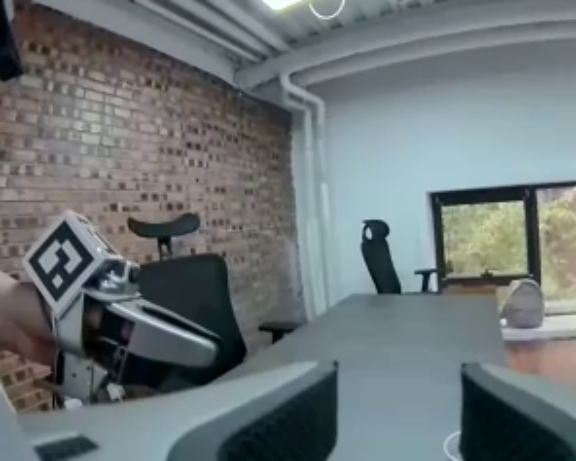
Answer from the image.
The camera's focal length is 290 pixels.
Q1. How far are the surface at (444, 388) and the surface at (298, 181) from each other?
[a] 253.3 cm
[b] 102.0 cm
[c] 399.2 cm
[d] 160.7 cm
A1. a

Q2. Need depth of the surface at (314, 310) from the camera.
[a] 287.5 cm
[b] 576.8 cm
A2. a

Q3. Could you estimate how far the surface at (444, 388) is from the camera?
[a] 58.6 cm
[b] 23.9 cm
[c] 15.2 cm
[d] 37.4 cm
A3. a

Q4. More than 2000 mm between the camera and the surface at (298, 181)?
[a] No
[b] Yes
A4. b

